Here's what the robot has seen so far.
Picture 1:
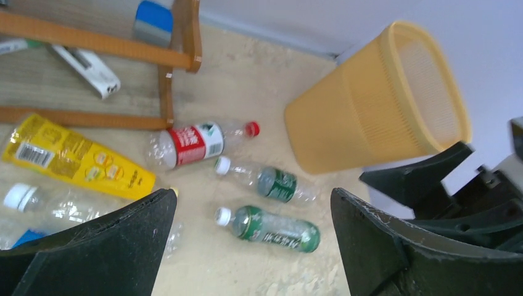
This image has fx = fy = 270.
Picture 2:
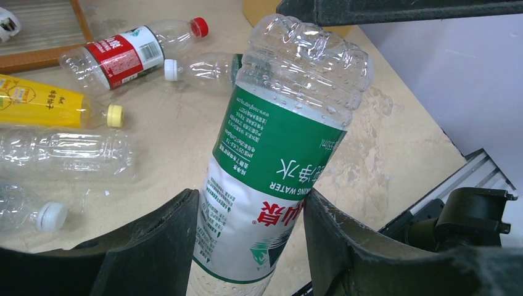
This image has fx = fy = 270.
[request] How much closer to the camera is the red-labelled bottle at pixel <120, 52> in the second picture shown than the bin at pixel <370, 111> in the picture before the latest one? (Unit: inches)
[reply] 3.7 inches.
